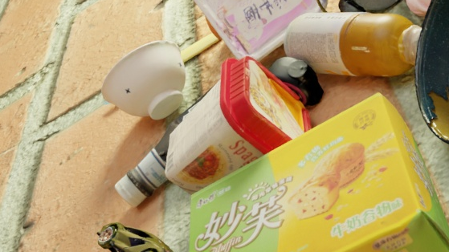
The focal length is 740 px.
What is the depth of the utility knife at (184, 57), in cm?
106.7
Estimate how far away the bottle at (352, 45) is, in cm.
77.5
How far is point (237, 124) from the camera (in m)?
0.686
